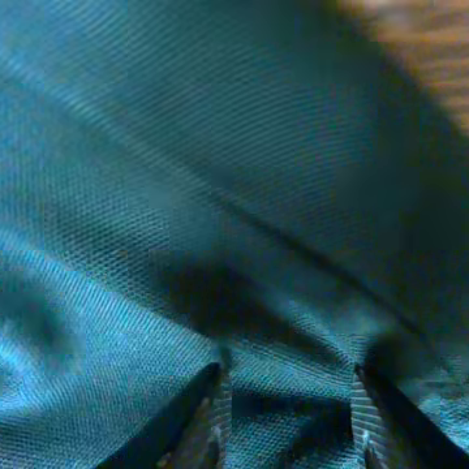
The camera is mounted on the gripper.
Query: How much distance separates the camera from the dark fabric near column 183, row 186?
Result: 8.0 centimetres
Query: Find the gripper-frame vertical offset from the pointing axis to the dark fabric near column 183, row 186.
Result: 4.6 centimetres up
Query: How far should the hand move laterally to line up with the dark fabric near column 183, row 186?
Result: 2.0 centimetres to the left
